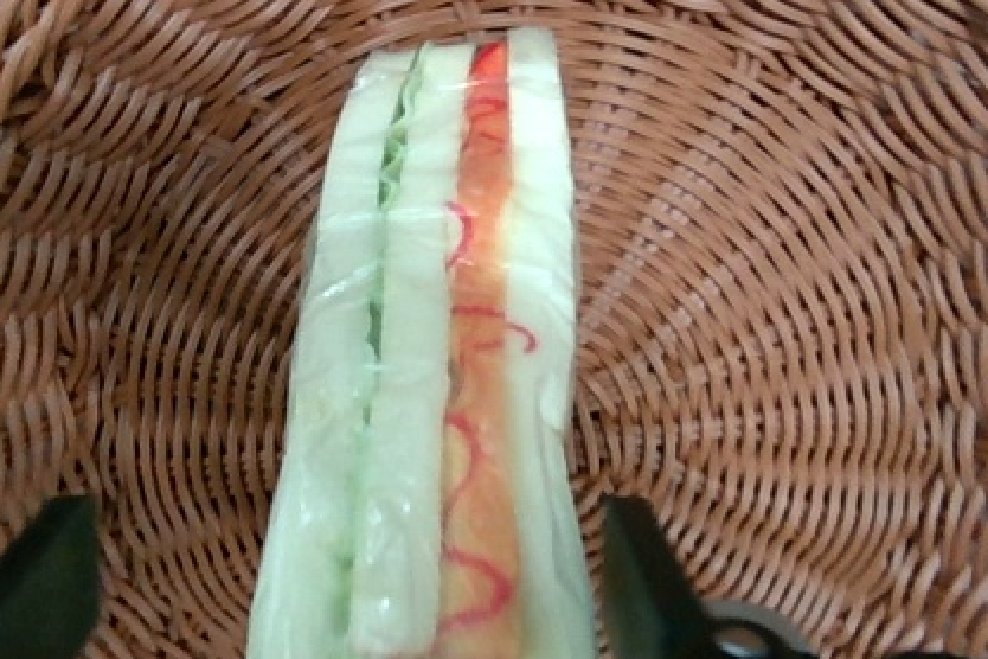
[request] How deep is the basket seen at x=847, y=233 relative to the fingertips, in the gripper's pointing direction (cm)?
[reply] 7.7 centimeters
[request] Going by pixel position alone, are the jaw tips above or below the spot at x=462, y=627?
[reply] above
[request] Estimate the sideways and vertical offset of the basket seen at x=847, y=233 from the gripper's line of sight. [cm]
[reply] 12.0 centimeters to the right, 3.8 centimeters up
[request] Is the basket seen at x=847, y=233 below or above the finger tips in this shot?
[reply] above
